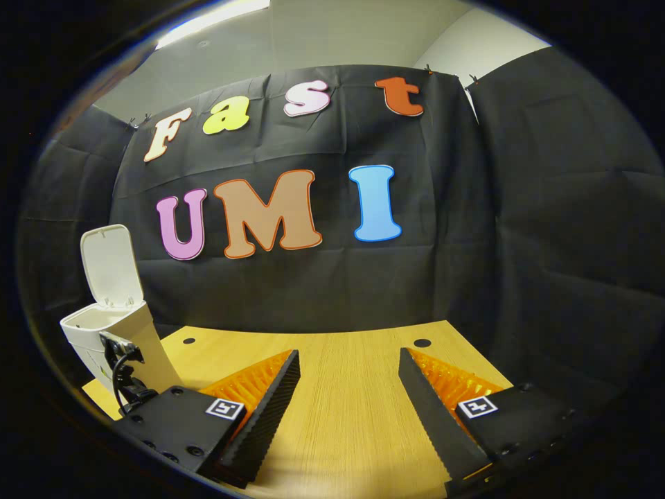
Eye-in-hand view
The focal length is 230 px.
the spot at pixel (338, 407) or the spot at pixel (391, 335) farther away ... spot at pixel (391, 335)
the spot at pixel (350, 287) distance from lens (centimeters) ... 79
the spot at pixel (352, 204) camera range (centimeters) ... 77
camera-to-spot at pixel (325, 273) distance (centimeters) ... 79
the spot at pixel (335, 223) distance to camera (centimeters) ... 78
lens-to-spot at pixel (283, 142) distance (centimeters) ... 77
